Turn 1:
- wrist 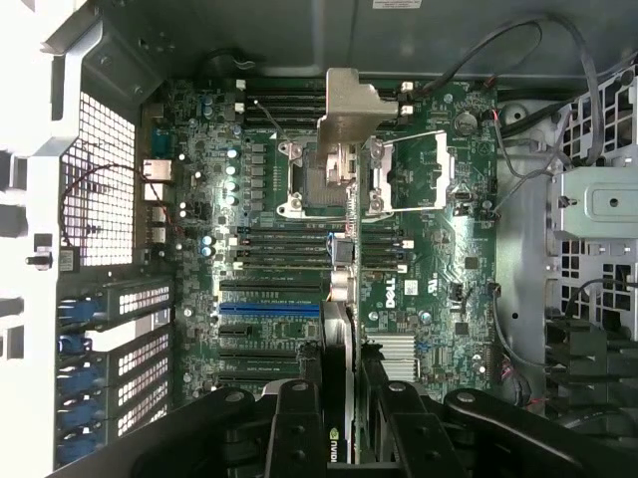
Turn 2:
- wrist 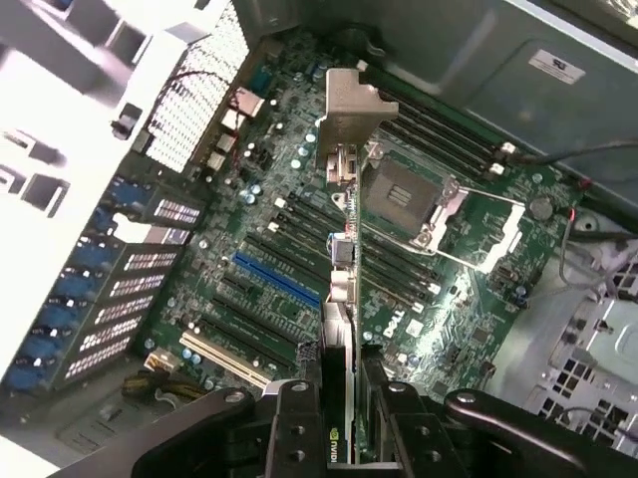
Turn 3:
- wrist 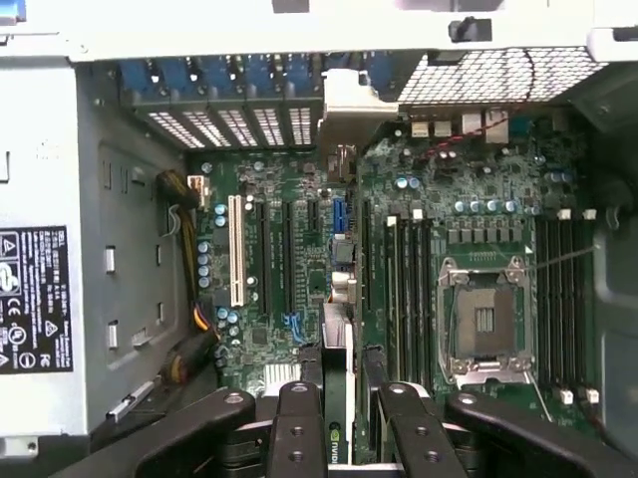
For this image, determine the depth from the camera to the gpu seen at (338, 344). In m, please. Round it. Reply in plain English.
Measured from the camera, the gpu seen at (338, 344) is 0.14 m away.
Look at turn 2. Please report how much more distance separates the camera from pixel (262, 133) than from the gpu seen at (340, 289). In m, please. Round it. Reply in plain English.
Relative to the gpu seen at (340, 289), pixel (262, 133) is further back by 0.19 m.
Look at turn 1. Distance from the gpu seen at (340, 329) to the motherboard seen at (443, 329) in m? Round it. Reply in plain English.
From the motherboard seen at (443, 329) to the gpu seen at (340, 329) it is 0.22 m.
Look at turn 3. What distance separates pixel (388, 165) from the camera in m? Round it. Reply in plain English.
Pixel (388, 165) sits 0.32 m from the camera.
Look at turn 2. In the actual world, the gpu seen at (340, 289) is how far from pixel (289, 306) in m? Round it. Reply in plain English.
Between the gpu seen at (340, 289) and pixel (289, 306), the distance is 0.20 m.
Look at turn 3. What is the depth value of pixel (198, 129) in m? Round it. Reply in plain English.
The z-distance from the camera to pixel (198, 129) is 0.26 m.
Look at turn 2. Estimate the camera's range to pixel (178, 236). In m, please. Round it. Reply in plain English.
The depth of pixel (178, 236) is 0.32 m.
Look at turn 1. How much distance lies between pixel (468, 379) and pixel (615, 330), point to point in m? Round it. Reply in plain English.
The distance separating pixel (468, 379) and pixel (615, 330) is roughly 0.12 m.
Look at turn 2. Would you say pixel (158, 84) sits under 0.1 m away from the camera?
Nope
